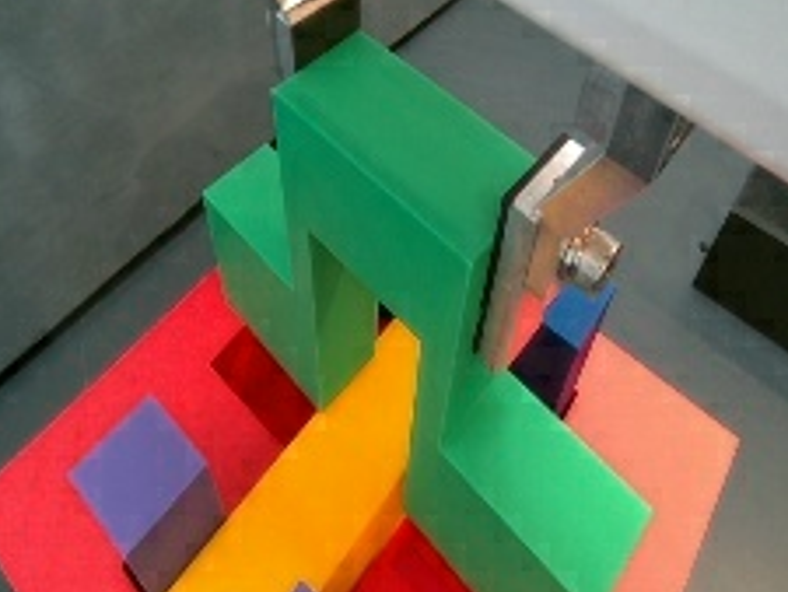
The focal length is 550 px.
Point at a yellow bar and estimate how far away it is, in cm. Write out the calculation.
Location: (330, 502)
Opposite edges: (237, 515), (347, 589)
Size in pixels = sqrt((347 - 237)^2 + (589 - 515)^2) = 133 px
Real size ≈ 4.3 cm
Depth = focal length * real size / size in pixels = 550 * 4.3 / 133 = 17.8 cm
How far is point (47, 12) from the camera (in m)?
0.314
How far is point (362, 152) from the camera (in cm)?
12.9
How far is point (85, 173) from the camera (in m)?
0.328
